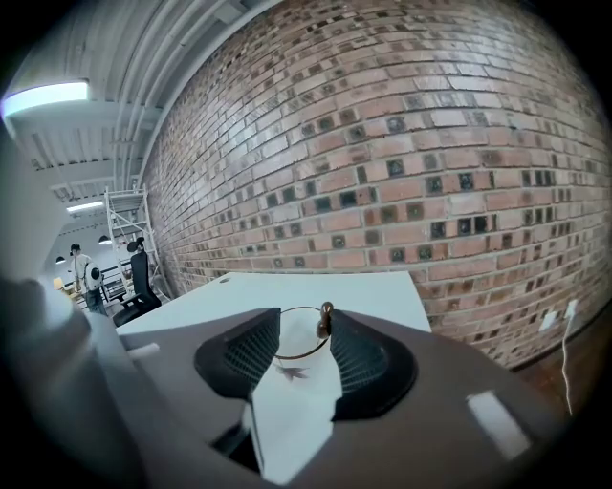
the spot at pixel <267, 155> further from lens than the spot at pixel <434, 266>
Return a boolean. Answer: true
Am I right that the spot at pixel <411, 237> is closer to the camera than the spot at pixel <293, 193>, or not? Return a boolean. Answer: true
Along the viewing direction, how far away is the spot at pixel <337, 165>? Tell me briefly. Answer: Estimated at 38.3 cm.
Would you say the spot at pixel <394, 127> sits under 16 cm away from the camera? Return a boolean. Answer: false
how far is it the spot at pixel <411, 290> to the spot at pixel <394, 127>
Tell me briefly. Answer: I'd say 41.9 cm.
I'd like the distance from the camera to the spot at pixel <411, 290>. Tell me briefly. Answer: The camera is 28.0 cm from the spot at pixel <411, 290>.
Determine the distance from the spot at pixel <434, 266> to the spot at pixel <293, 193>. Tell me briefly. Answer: ~48.9 cm
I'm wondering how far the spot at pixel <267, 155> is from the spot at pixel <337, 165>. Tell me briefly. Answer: Somewhere around 26.3 cm.
